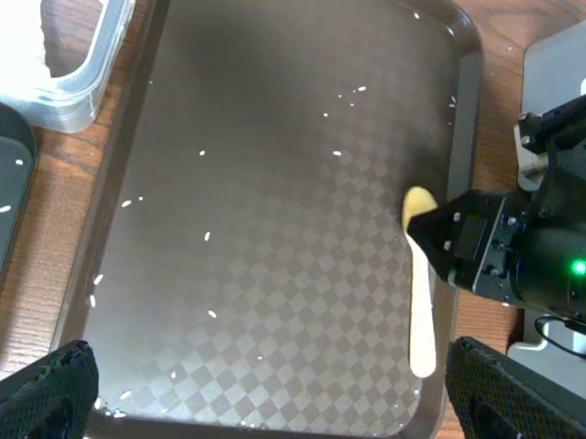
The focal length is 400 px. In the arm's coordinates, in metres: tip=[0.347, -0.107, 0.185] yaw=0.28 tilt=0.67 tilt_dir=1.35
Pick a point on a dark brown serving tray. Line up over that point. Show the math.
Dark brown serving tray: at (298, 107)
Spot straight below the gripper: (165, 300)
Offset right in the picture ≈ 0.098 m
Offset up in the picture ≈ 0.152 m
Picture right, in the arm's axes = (cos(yaw), sin(yaw)) = (cos(0.28), sin(0.28)) = (0.961, 0.276)
Picture up, in the arm's axes = (-sin(yaw), cos(yaw)) = (-0.276, 0.961)
Move = offset right × picture right + offset up × picture up = 0.098 × (0.961, 0.276) + 0.152 × (-0.276, 0.961) = (0.052, 0.173) m
New position = tip + move = (0.347, -0.107) + (0.052, 0.173) = (0.399, 0.066) m
Length of the move = √(0.052² + 0.173²) = 0.181 m
Lined up before the move (within 0.02 m)? 0.181 ≥ 0.02, so no
